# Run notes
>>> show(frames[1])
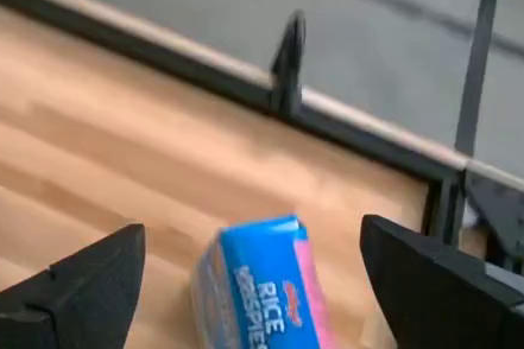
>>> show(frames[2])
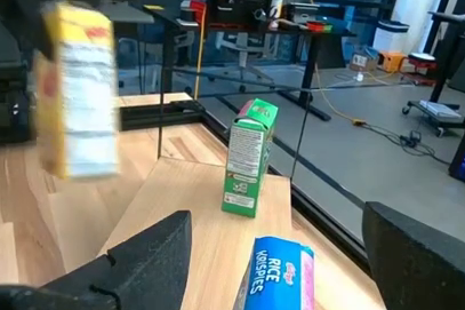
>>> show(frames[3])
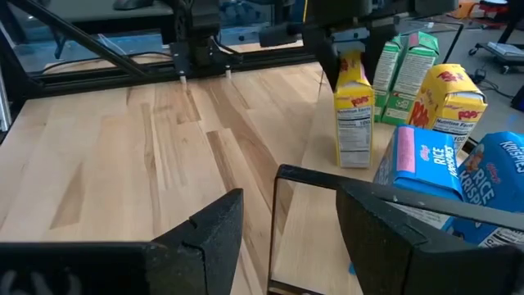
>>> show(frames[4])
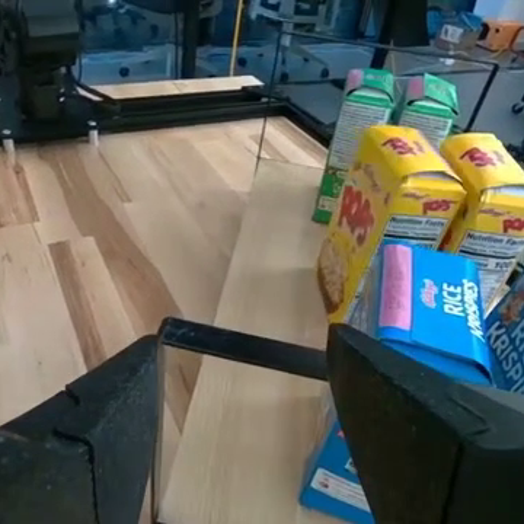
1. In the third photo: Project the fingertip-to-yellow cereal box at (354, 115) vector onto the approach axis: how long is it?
19.6 centimetres more.
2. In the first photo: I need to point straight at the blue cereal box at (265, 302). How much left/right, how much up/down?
0.7 centimetres right and 4.5 centimetres down, then it's aligned.
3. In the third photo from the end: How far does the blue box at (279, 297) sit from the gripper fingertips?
It measures 9.2 centimetres.
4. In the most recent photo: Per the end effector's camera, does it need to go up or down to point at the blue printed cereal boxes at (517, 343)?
Head down to aim at the blue printed cereal boxes at (517, 343).
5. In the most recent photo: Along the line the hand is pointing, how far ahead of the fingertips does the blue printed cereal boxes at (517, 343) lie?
It's 9.0 centimetres.
